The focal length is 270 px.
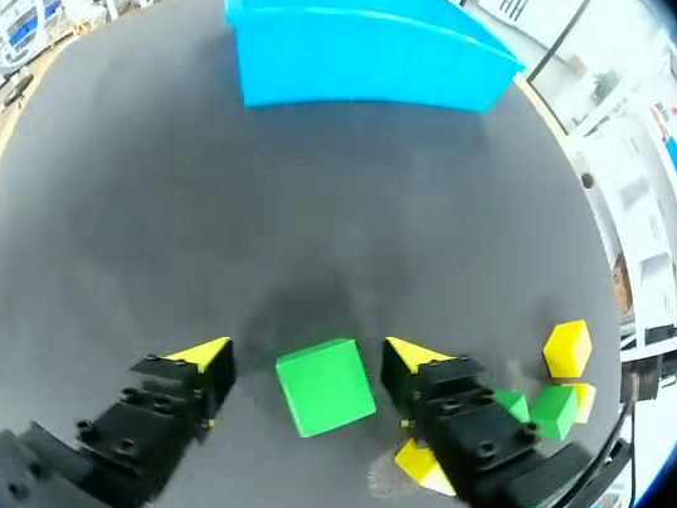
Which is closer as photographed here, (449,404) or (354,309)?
(449,404)

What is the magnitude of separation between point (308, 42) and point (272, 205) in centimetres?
9.4

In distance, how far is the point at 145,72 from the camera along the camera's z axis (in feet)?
0.455

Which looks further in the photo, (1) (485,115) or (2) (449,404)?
(1) (485,115)

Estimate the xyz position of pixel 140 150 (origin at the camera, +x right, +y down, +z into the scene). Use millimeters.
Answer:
(-120, -64, 120)

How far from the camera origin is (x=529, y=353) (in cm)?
13.2

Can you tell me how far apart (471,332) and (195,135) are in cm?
19.3

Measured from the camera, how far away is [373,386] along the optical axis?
0.367 feet

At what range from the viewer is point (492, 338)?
13.0cm

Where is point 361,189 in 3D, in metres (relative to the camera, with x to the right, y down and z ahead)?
(0.013, -0.034, 0.139)

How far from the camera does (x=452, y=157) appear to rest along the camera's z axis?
6.36 inches

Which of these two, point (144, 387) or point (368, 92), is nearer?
point (144, 387)

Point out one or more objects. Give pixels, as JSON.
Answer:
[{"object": "green cube", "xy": [551, 410]}]

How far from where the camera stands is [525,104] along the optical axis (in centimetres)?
22.8

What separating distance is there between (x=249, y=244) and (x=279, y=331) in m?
0.042

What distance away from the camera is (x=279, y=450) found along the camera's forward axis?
3.71 inches

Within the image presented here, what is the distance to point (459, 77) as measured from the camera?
14.9cm

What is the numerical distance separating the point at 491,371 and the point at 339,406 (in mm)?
100
